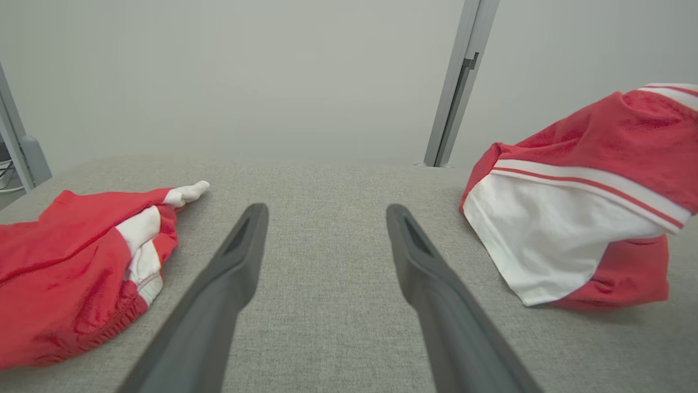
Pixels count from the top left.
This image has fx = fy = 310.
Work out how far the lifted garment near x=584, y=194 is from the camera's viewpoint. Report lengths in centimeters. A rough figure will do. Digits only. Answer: 23
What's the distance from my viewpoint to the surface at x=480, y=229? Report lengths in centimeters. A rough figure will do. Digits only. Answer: 30
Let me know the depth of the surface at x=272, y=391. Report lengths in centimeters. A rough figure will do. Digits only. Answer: 17
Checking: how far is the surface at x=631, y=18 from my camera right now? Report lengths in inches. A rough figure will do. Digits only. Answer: 25
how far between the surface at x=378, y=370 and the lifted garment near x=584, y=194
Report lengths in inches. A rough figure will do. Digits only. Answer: 8
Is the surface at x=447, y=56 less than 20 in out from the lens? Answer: nope
